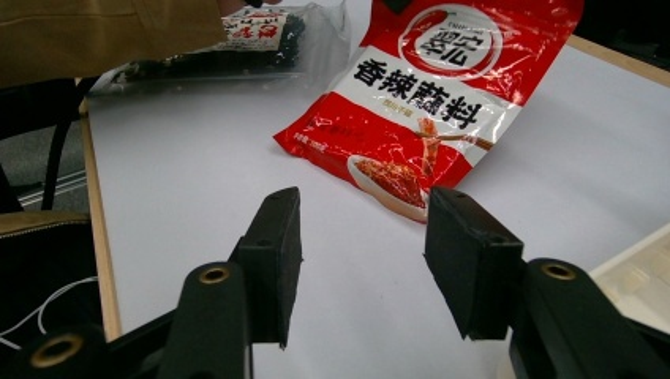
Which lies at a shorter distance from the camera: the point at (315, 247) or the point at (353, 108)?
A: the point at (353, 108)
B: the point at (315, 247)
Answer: B
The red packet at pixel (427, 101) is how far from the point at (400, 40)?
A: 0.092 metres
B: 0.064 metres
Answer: B
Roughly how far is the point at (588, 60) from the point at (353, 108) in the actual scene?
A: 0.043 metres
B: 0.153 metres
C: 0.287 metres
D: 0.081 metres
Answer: C
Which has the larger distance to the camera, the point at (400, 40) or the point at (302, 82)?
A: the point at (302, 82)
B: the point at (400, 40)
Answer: A
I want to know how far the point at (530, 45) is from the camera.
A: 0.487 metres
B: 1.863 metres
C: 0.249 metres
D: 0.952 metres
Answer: C
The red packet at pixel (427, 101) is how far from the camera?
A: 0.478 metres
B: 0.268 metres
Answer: B
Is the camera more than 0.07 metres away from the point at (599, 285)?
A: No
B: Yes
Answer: B
